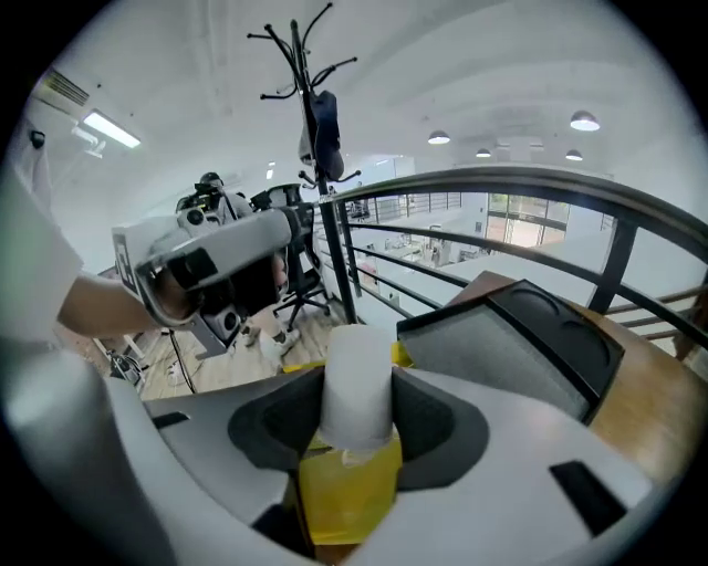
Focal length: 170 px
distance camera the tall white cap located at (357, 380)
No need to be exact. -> 8 centimeters
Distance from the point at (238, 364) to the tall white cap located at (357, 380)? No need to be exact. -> 167 centimeters
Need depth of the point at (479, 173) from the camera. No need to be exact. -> 34 centimeters
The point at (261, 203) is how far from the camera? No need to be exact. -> 93 centimeters
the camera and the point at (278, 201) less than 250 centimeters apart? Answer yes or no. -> yes
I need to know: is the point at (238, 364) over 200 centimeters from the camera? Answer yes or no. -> no
